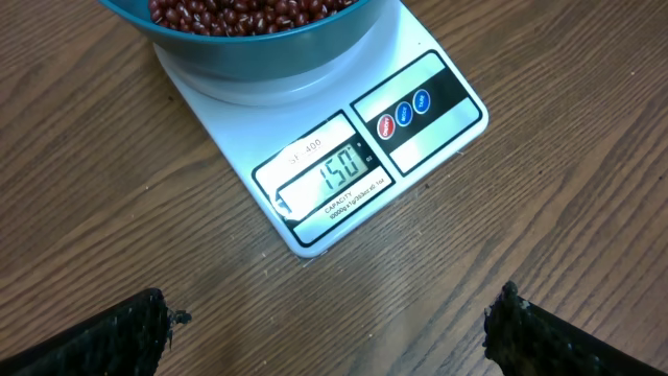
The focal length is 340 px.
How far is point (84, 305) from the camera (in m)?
0.20
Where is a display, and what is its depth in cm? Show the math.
Location: (330, 175)
Edge pixels: (287, 206), (358, 155)
Size in the image = √((358 − 287)² + (206 − 155)²) = 87 px
Real size ≈ 5.2 cm
Distance from the camera = focal length × real size ÷ size in the image = 340 × 5.2 ÷ 87 = 20.3 cm
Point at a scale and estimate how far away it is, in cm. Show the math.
Location: (330, 135)
Edge pixels: (226, 159), (417, 21)
Size in the image = √((417 − 226)² + (159 − 21)²) = 236 px
Real size ≈ 15.0 cm
Distance from the camera = focal length × real size ÷ size in the image = 340 × 15.0 ÷ 236 = 21.6 cm
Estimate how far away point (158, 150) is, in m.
0.22
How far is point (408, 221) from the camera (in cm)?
21.5
